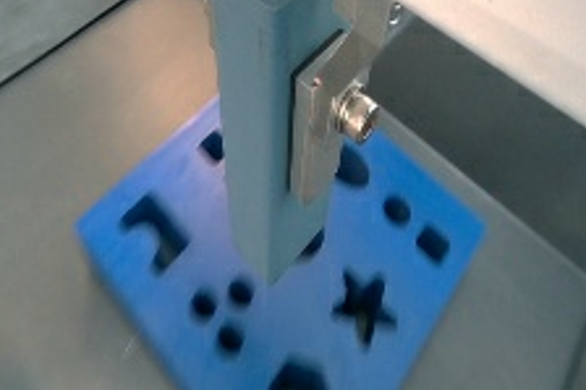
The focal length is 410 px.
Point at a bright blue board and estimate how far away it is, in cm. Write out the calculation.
Pixel: (338, 338)
Endpoints: (184, 387), (427, 179)
Span in the image = √((427 - 184)² + (387 - 179)²) = 320 px
Physical span ≈ 22.7 cm
Depth = focal length × physical span / span in the image = 410 × 22.7 / 320 = 29.1 cm
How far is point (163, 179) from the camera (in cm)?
32.6
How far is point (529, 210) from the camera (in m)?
0.375
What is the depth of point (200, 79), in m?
0.448
